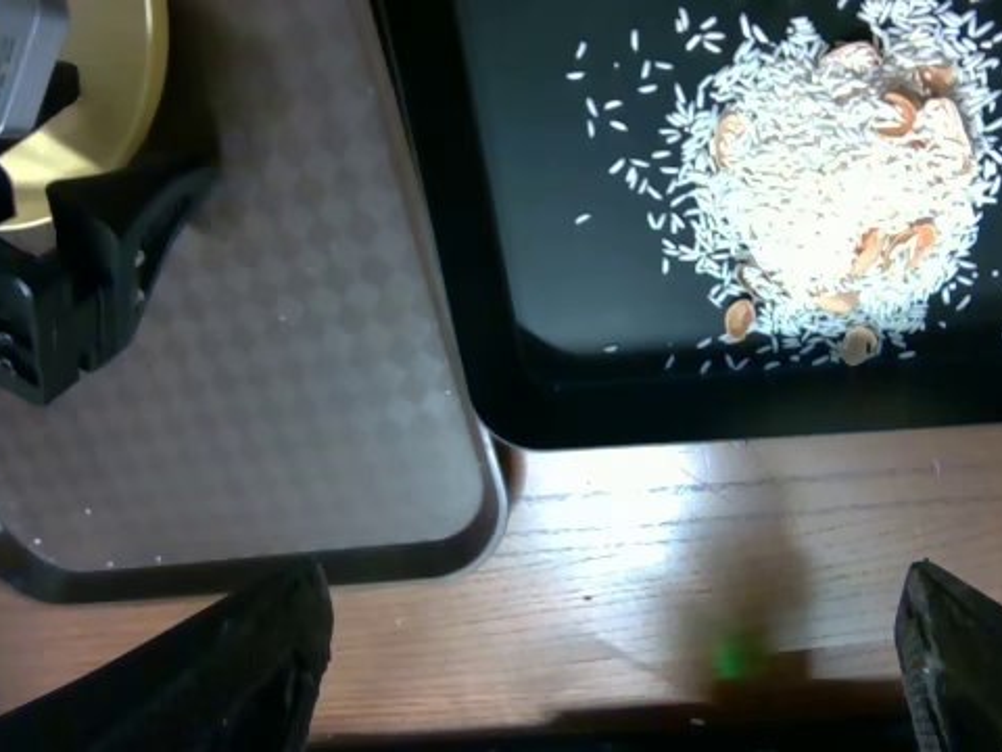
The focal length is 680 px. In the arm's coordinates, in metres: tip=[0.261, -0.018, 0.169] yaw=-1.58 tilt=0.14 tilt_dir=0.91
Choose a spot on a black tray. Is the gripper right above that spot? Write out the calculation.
Black tray: at (558, 285)
Going straight down, the gripper lands at: (660, 307)
Offset right in the picture ≈ -0.040 m
Offset up in the picture ≈ 0.007 m
Picture right, in the arm's axes = (cos(yaw), sin(yaw)) = (cos(-1.58), sin(-1.58)) = (-0.009, -1.000)
Picture up, in the arm's axes = (-sin(yaw), cos(yaw)) = (1.000, -0.009)
Move = offset right × picture right + offset up × picture up = -0.040 × (-0.009, -1.000) + 0.007 × (1.000, -0.009) = (0.007, 0.040) m
Goal = tip + move = (0.261, -0.018) + (0.007, 0.040) = (0.268, 0.022) m
Distance to move = √(0.007² + 0.040²) = 0.041 m
Lined up (within 0.02 m)? 0.041 ≥ 0.02, so no
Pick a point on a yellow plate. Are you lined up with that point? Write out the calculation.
Yellow plate: at (84, 145)
Going straight down, the gripper lands at: (660, 307)
Offset right in the picture ≈ -0.227 m
Offset up in the picture ≈ 0.058 m
Picture right, in the arm's axes = (cos(yaw), sin(yaw)) = (cos(-1.58), sin(-1.58)) = (-0.009, -1.000)
Picture up, in the arm's axes = (-sin(yaw), cos(yaw)) = (1.000, -0.009)
Move = offset right × picture right + offset up × picture up = -0.227 × (-0.009, -1.000) + 0.058 × (1.000, -0.009) = (0.060, 0.226) m
Goal = tip + move = (0.261, -0.018) + (0.060, 0.226) = (0.321, 0.208) m
Distance to move = √(0.060² + 0.226²) = 0.234 m
Lined up (within 0.02 m)? 0.234 ≥ 0.02, so no
